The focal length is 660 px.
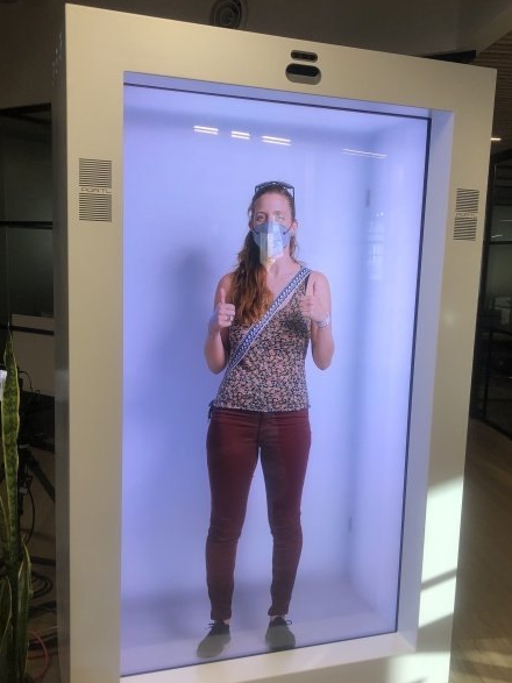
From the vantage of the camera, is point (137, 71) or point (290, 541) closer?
point (137, 71)

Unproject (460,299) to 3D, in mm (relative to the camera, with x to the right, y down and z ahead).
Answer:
(703, -144, 2247)

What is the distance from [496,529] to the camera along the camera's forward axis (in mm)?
4002

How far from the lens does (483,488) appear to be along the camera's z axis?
187 inches

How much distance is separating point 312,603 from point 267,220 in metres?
1.44

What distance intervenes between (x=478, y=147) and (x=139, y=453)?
1.54 m

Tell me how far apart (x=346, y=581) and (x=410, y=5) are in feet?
11.6

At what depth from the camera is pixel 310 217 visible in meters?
2.26

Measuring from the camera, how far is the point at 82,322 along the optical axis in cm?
189

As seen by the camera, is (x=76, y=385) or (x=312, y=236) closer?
(x=76, y=385)

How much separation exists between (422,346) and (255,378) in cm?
61

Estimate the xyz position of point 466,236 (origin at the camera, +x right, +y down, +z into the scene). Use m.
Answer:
(0.71, -0.35, 2.22)

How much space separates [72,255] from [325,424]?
3.67ft

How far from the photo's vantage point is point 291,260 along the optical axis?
2.21 meters

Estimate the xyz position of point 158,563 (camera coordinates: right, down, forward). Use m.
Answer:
(-0.35, 0.79, 2.31)

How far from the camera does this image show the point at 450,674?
2.56 metres

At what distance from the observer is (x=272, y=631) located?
2.38 metres

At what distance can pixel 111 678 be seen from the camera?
203 cm

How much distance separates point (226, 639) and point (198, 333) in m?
1.11

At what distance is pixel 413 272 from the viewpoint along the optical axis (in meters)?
2.36

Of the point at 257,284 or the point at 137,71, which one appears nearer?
the point at 137,71
